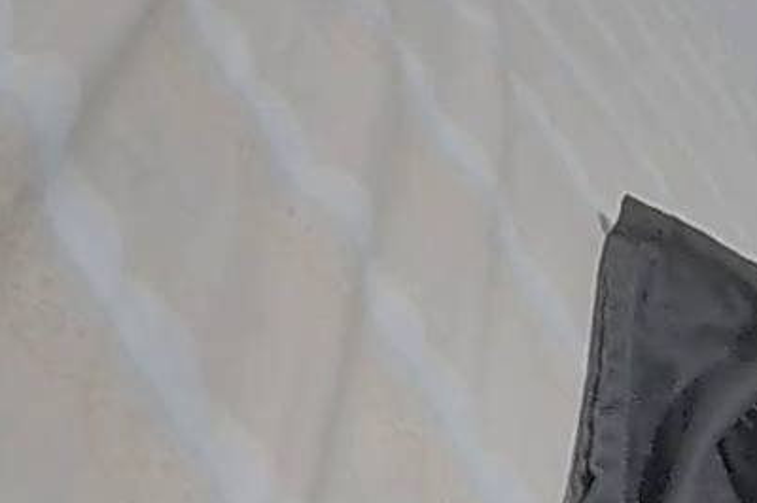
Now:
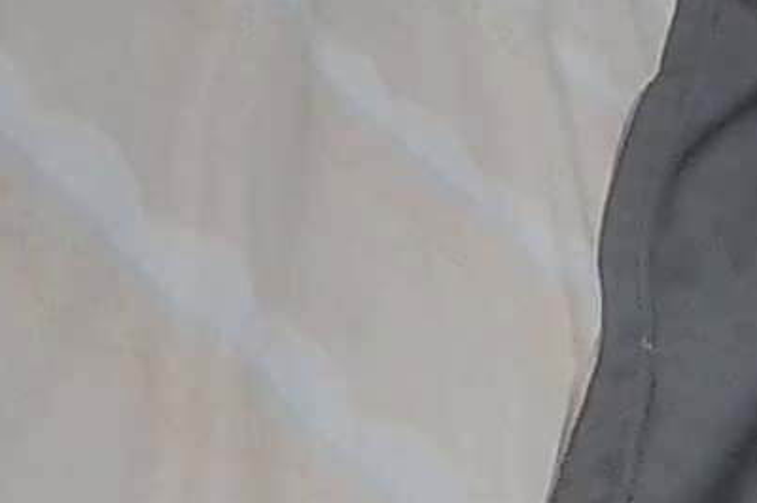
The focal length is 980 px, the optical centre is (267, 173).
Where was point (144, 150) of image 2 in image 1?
out of view
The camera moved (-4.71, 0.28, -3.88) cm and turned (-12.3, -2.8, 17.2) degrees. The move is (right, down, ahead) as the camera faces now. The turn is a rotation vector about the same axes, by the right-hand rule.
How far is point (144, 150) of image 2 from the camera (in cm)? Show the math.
Match in image 1: out of view, so can't triangulate
Depth ≈ 18.5 cm
